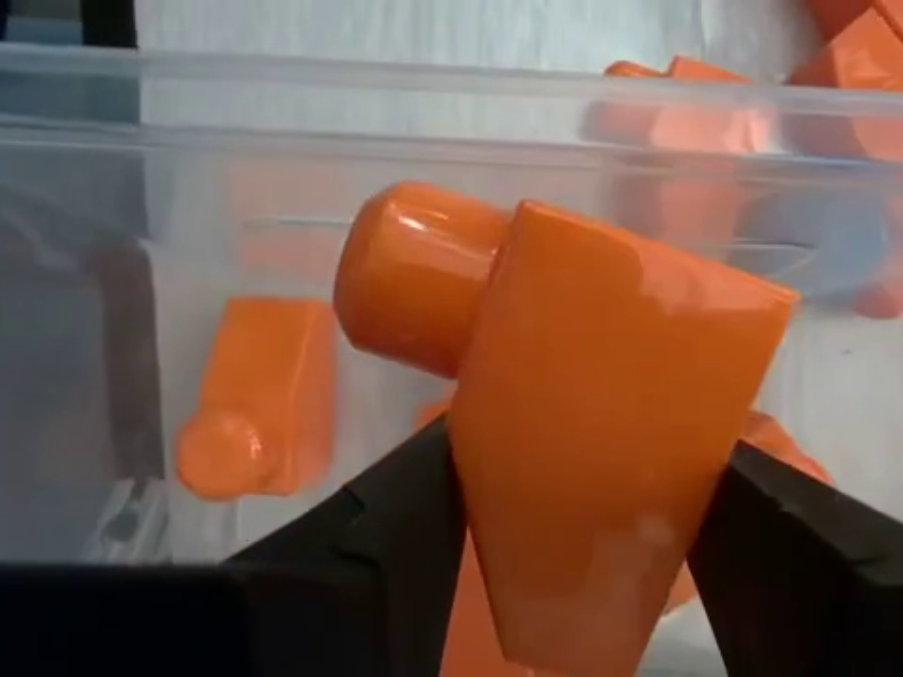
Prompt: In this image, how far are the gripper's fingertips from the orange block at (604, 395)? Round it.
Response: It measures 3 cm.

